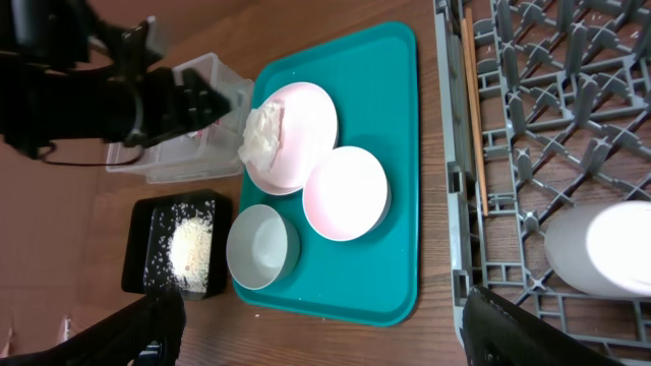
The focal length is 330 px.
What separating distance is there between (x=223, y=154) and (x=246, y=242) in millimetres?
151

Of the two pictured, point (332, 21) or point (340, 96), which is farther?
point (332, 21)

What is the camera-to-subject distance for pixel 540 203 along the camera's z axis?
333mm

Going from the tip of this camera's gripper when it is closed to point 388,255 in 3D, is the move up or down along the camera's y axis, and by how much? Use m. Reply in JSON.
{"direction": "down", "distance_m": 0.058}

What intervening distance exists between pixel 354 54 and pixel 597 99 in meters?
0.314

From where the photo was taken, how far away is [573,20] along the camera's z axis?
0.346 m

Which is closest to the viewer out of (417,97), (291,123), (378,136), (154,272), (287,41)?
(417,97)

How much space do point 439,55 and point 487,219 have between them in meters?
0.179

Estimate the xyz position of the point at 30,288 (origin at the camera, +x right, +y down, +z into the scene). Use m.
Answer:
(-0.710, 0.259, 0.794)

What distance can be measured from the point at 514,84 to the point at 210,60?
18.08 inches

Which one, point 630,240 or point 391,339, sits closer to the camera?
point 630,240

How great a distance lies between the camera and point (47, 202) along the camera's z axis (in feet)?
2.772

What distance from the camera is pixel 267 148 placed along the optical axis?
0.548 meters

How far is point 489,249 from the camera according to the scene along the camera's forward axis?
0.347 metres

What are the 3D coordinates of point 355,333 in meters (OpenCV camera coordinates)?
(0.041, 0.192, 0.413)

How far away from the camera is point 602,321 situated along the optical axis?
0.944ft

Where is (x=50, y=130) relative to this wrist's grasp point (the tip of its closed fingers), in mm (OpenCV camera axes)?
(-225, -77, 176)

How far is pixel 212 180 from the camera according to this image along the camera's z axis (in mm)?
636

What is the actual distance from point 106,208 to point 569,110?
0.984 meters

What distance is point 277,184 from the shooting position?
533 mm

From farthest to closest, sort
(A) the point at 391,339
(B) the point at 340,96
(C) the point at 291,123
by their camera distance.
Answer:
(C) the point at 291,123
(B) the point at 340,96
(A) the point at 391,339

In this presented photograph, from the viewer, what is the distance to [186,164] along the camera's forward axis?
1.883 feet

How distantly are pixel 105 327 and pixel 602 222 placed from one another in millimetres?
264

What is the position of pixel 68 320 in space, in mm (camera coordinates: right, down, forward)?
(-651, 357, 837)

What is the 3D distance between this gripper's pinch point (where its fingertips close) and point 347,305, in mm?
356

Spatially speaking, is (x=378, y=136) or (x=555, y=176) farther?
(x=378, y=136)

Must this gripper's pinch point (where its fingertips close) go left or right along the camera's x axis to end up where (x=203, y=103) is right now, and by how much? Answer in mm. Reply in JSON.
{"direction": "left", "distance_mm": 129}
